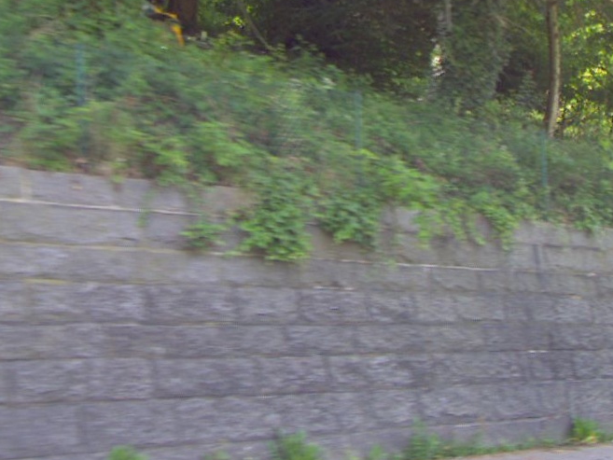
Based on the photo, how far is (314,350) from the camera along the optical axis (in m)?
8.43

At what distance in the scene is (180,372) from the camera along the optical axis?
738 cm

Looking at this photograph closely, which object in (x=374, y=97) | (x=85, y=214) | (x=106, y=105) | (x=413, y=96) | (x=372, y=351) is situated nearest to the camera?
(x=85, y=214)

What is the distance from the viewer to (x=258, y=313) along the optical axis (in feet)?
26.5

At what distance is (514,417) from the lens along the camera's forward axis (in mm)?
9960

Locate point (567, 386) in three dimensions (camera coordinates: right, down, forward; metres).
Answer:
(2.82, 1.68, 10.77)

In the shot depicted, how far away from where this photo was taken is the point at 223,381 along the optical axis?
7677 millimetres

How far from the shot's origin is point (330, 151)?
32.7 ft

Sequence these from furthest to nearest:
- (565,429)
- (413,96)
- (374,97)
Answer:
1. (413,96)
2. (374,97)
3. (565,429)

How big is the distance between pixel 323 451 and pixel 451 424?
1677 mm

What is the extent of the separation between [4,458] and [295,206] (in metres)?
3.61

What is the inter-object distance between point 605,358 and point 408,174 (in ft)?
11.0

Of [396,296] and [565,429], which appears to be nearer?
[396,296]

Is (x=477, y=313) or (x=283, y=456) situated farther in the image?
(x=477, y=313)

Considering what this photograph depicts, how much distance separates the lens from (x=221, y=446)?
24.7ft

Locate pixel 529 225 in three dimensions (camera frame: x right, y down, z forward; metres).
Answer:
(2.45, -0.03, 11.06)

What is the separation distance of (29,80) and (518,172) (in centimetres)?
647

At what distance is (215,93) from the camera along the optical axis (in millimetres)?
9325

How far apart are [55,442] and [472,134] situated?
26.3ft

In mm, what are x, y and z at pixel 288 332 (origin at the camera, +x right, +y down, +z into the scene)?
(-167, 881, 8244)

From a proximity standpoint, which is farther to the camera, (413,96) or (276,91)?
(413,96)

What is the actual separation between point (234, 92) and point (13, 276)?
403 centimetres

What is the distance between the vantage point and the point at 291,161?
363 inches
